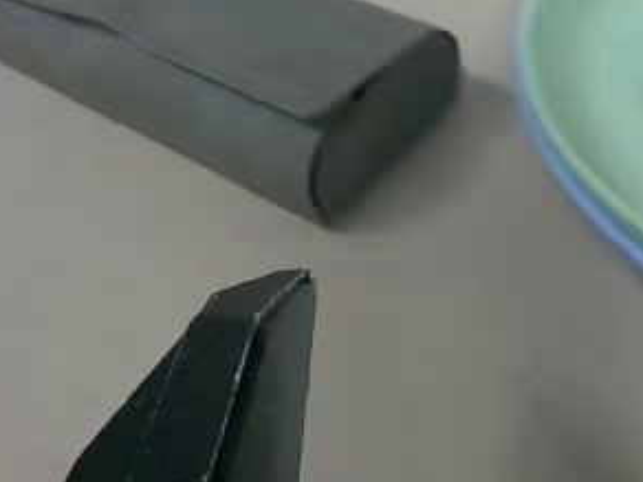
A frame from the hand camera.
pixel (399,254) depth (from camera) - 20 cm
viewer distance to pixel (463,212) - 20 cm
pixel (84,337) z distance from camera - 19 cm
